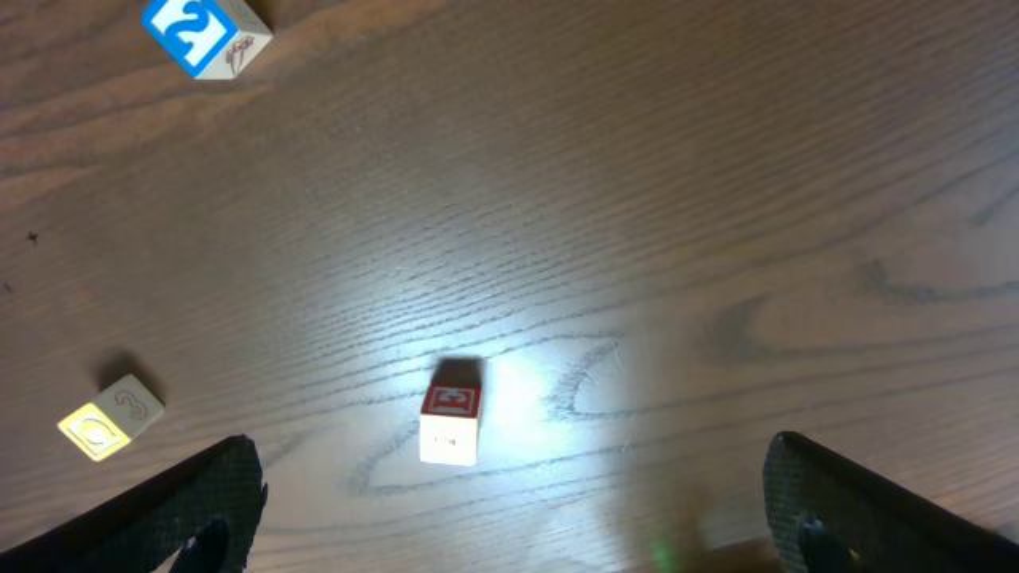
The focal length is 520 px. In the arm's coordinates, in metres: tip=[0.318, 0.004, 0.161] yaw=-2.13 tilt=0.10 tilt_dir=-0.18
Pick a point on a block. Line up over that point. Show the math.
Block: at (107, 422)
Where the gripper would land: (519, 239)
Gap right in the picture ≈ -0.221 m
Gap up in the picture ≈ -0.099 m
Picture right, in the arm's axes = (cos(yaw), sin(yaw)) = (cos(-2.13), sin(-2.13)) = (-0.531, -0.848)
Picture up, in the arm's axes = (-sin(yaw), cos(yaw)) = (0.848, -0.531)
Move = gap right * picture right + gap up * picture up = -0.221 * (-0.531, -0.848) + (-0.099) * (0.848, -0.531) = (0.033, 0.240) m
Goal = tip + move = (0.318, 0.004) + (0.033, 0.240) = (0.351, 0.244) m
Length of the move = sqrt(0.033^2 + 0.240^2) = 0.242 m
Already lined up (within 0.02 m)? 0.242 >= 0.02, so no
